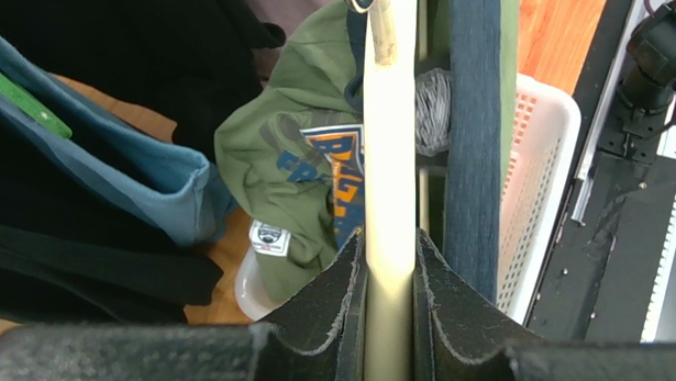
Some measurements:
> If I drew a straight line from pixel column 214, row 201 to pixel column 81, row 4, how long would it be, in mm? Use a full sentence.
From pixel column 214, row 201 to pixel column 81, row 4 it is 228 mm.
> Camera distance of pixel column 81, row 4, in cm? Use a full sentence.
In camera coordinates, pixel column 81, row 4 has a depth of 40.1 cm.
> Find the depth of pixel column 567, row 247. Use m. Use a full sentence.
Pixel column 567, row 247 sits 0.530 m from the camera.
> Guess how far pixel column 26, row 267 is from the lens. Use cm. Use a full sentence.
In camera coordinates, pixel column 26, row 267 has a depth of 26.4 cm.
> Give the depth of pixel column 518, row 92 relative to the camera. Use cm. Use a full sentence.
The camera sees pixel column 518, row 92 at a depth of 51.2 cm.
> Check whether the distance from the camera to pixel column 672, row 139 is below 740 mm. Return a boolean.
True
